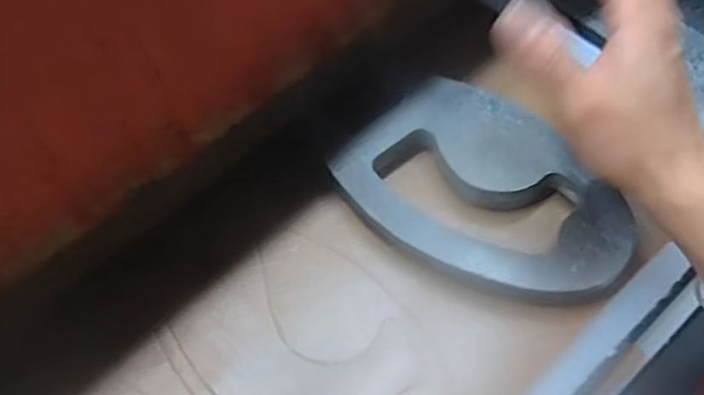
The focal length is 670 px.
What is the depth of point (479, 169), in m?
0.357
